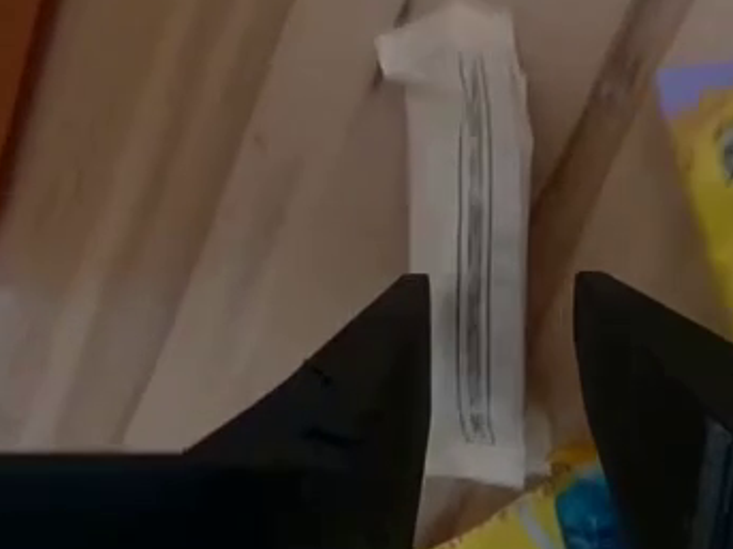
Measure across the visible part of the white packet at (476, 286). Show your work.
Real size: about 8.7 cm
Edge pixels: (444, 6), (499, 484)
Size in pixels = sqrt((499 - 444)^2 + (484 - 6)^2) = 481 px
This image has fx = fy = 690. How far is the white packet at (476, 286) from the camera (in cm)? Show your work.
Depth = focal length * real size / size in pixels = 690 * 8.7 / 481 = 12.5 cm
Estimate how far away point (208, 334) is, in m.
0.144
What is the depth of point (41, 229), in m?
0.153
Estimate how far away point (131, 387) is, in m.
0.148
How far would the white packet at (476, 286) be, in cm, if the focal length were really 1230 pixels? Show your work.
Depth = focal length * real size / size in pixels = 1230 * 8.7 / 481 = 22.2 cm
